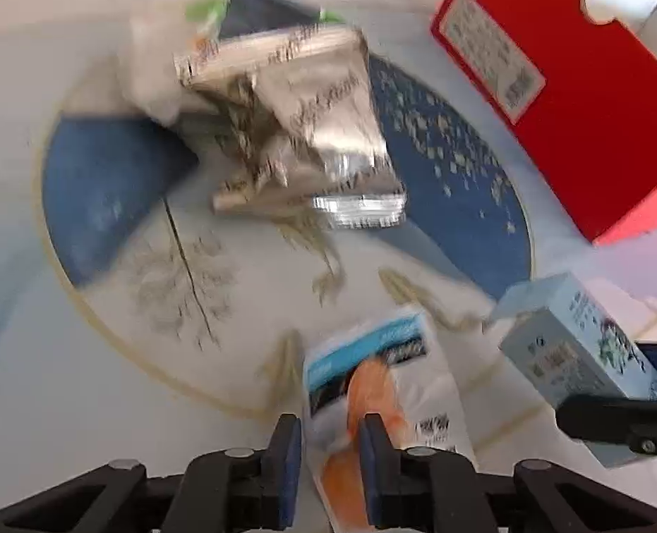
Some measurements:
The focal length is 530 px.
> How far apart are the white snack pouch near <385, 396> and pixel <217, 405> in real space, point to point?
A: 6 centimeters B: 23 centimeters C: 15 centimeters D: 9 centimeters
A
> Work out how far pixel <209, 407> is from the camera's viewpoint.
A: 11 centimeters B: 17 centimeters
B
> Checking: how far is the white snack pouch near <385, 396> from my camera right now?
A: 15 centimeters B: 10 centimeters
A
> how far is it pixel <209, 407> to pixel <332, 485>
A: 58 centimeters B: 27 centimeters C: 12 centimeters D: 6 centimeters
D
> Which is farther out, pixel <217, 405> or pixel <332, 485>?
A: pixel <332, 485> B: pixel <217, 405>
B
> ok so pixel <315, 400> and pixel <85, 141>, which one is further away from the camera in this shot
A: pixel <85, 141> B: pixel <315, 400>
A
